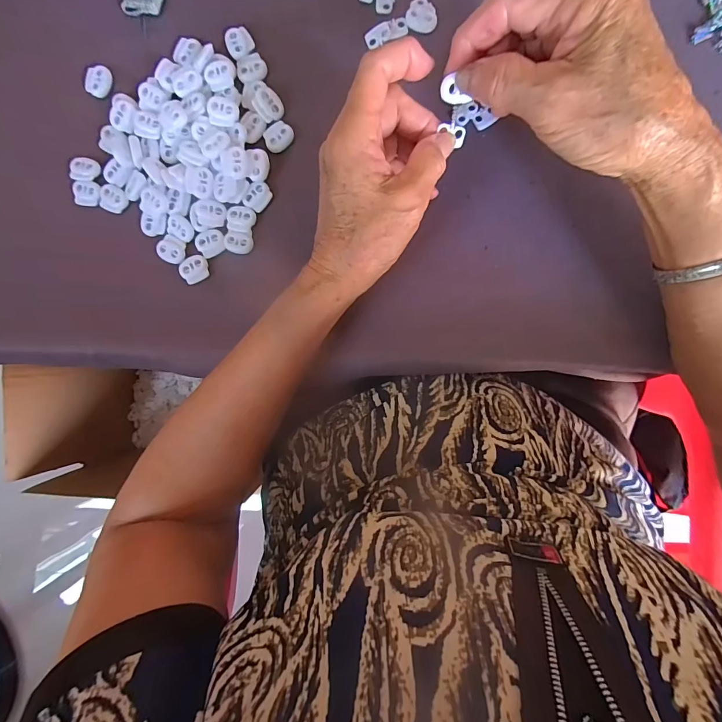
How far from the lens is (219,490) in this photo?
0.883 ft

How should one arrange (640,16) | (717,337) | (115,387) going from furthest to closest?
(115,387), (717,337), (640,16)

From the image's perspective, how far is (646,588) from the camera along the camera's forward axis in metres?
0.18

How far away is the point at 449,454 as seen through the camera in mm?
258

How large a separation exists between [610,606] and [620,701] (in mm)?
40

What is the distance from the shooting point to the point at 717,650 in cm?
15.3

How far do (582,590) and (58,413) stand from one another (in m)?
0.76

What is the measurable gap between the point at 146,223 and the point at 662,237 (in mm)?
345

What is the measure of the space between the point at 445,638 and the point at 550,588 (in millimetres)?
58

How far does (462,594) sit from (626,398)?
0.978 ft

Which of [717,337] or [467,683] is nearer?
[467,683]

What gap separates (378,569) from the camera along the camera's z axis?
179 mm

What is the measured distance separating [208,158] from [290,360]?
16.4cm

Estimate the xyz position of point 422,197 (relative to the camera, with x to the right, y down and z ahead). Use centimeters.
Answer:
(3.5, -9.3, 21.9)

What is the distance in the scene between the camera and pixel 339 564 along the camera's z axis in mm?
187

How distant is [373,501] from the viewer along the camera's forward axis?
0.797 ft

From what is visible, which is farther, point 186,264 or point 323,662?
point 186,264

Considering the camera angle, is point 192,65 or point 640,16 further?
point 192,65

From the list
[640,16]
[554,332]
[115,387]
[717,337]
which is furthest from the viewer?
[115,387]

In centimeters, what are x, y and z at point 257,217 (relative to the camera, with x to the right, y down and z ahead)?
(-7.8, -10.8, 29.1)

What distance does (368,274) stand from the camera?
229mm

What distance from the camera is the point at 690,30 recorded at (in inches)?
10.30

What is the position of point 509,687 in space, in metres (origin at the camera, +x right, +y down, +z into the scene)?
(0.055, 0.120, 0.140)
